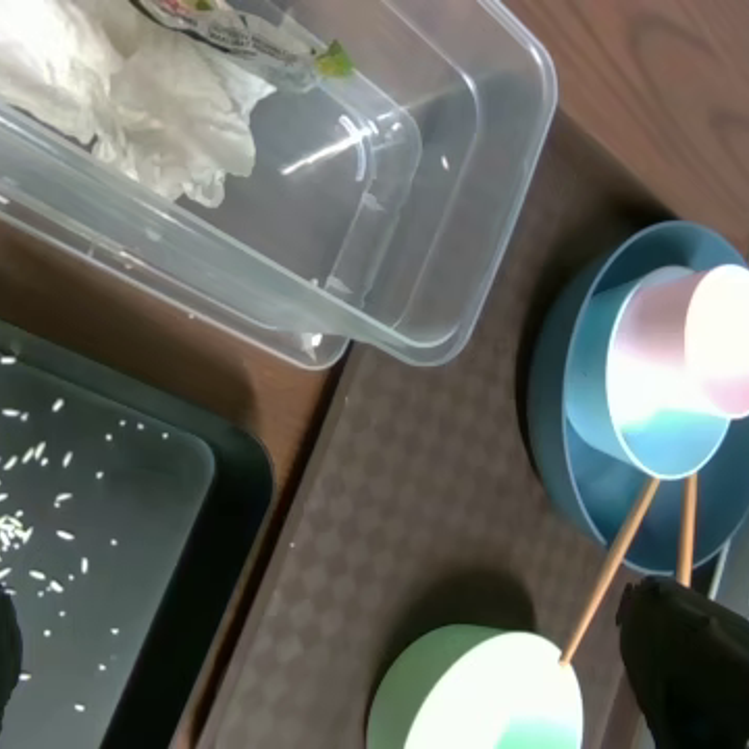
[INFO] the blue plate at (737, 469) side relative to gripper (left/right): right
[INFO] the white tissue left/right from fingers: left: 6.2 cm
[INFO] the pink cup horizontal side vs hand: right
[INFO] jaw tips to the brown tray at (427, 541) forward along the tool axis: 21.3 cm
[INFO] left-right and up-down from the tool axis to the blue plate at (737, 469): right: 27.1 cm, down: 17.1 cm
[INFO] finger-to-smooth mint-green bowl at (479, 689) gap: 32.0 cm
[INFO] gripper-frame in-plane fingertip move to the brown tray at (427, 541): right: 6.0 cm, down: 16.5 cm
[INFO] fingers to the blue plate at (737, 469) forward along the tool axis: 29.0 cm
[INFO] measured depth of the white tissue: 24.2 cm
